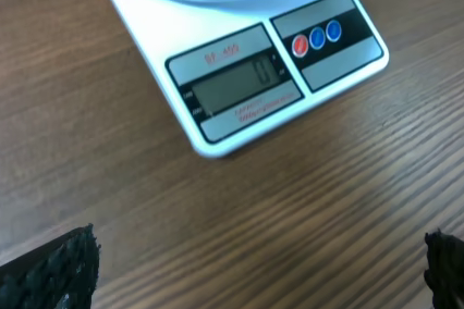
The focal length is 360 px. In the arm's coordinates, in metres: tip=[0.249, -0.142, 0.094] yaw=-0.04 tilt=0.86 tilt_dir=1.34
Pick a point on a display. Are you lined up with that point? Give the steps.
Display: at (251, 76)
Where the gripper would land if it went straight down: (225, 259)
Offset right in the picture ≈ 0.008 m
Offset up in the picture ≈ 0.102 m
Picture right, in the arm's axes = (cos(yaw), sin(yaw)) = (cos(-0.04), sin(-0.04)) = (0.999, -0.040)
Picture up, in the arm's axes = (-sin(yaw), cos(yaw)) = (0.040, 0.999)
Move = offset right × picture right + offset up × picture up = 0.008 × (0.999, -0.040) + 0.102 × (0.040, 0.999) = (0.012, 0.102) m
Target = tip + move = (0.249, -0.142) + (0.012, 0.102) = (0.261, -0.040) m
Length of the move = √(0.012² + 0.102²) = 0.103 m
Lined up (within 0.02 m)? 0.103 ≥ 0.02, so no
